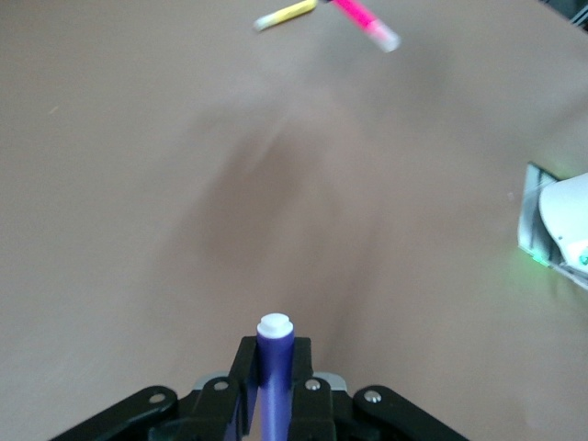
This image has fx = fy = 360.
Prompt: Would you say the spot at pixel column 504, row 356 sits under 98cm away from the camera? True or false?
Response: True

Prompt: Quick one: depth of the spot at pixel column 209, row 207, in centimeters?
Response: 39.6cm

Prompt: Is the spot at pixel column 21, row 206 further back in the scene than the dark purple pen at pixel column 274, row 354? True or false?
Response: True

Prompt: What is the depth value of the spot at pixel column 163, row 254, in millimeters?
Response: 362mm

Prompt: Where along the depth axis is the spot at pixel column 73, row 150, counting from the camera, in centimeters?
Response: 37.5cm

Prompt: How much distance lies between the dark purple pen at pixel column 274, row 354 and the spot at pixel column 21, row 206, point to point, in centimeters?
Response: 32.6cm

